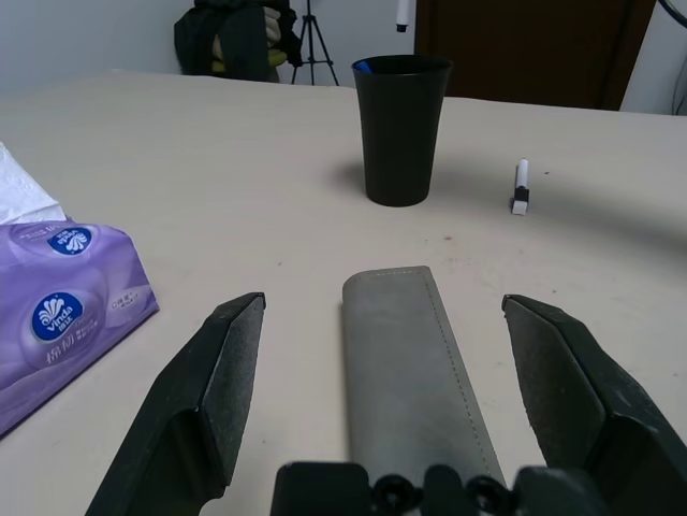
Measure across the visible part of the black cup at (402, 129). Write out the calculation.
True size ≈ 13.3 cm
Edges: (402, 55), (402, 205)
Size in the image = 205 − 55 = 150 px
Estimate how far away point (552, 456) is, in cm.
8.9
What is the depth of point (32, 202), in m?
0.244
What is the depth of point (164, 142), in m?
0.556
